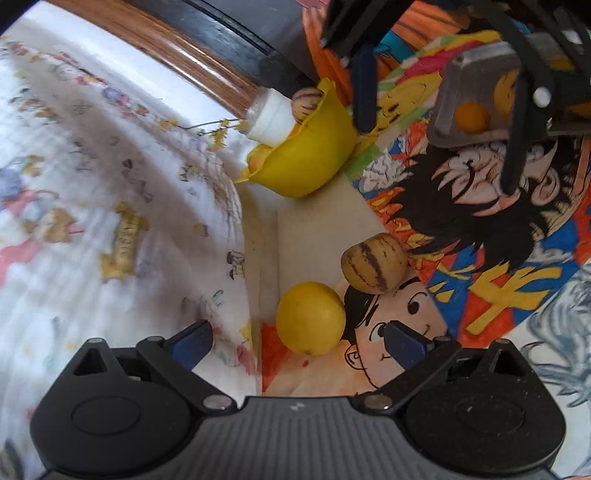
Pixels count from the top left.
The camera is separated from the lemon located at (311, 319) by 19.6 centimeters.
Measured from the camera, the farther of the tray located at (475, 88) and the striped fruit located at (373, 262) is the tray.
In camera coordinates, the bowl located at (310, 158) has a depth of 34.7 centimeters.
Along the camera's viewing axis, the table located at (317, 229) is 34.7 centimeters out.
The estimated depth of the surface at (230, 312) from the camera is 22.0 centimeters.
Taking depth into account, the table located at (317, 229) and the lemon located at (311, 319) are 17.2 centimeters apart.
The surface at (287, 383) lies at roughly 22.0 centimeters from the camera.
